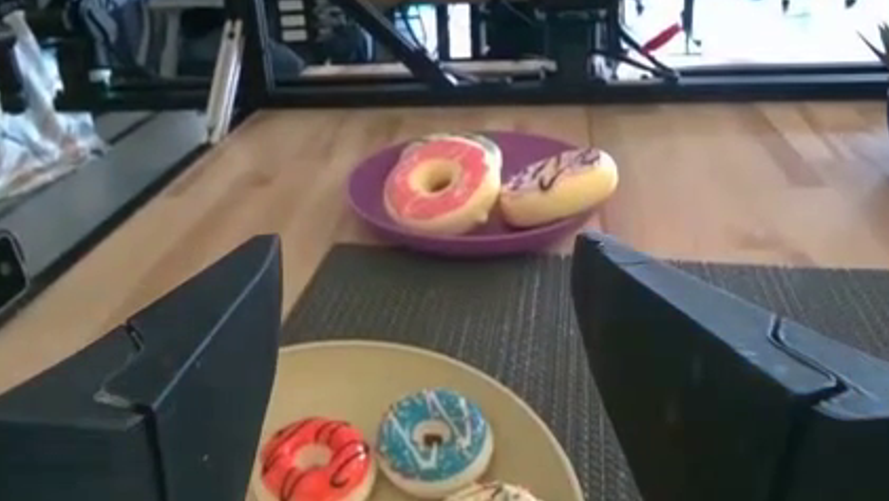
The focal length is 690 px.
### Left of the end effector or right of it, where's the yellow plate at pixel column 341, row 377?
Left

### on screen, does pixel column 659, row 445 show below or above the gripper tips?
Below

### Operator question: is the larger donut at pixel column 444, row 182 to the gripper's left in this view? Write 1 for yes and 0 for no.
0

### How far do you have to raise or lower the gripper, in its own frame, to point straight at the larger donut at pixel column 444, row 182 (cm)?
Down: 13.4 centimeters

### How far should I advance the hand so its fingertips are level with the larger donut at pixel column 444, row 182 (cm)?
About 36.3 centimeters

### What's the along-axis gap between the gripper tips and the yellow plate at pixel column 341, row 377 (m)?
About 0.180 meters

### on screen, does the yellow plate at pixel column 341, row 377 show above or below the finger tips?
Below

